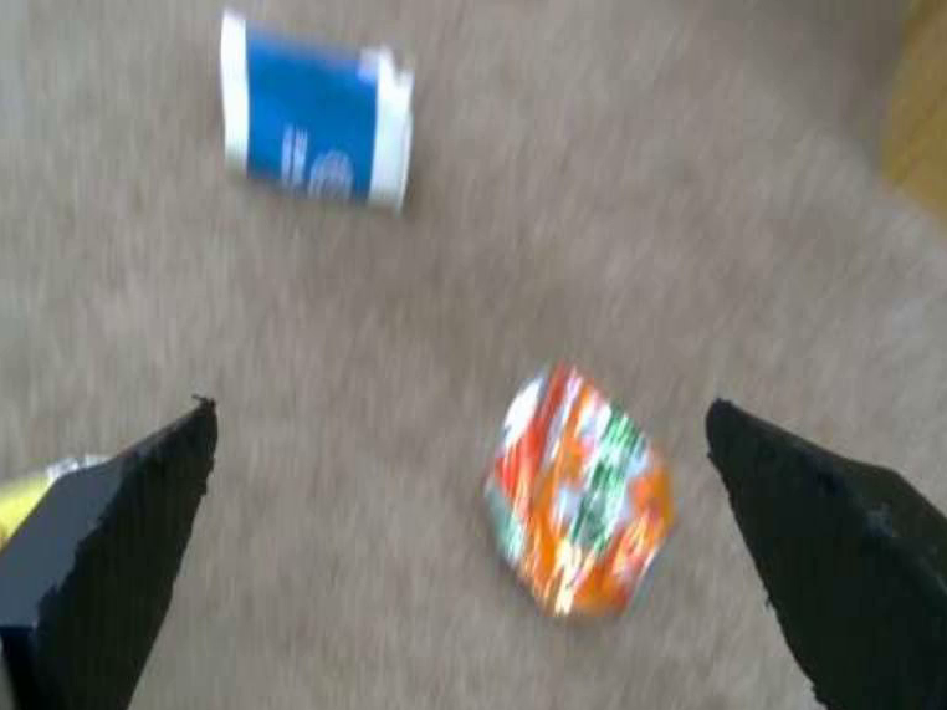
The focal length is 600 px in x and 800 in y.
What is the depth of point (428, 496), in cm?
30.0
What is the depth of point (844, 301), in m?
0.402
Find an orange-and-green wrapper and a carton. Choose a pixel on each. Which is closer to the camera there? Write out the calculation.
Orange-and-green wrapper: pixel (579, 489), depth ≈ 28.0 cm
Carton: pixel (312, 111), depth ≈ 33.6 cm
Comparison: 28.0 < 33.6
Answer: orange-and-green wrapper
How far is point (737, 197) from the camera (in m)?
0.417
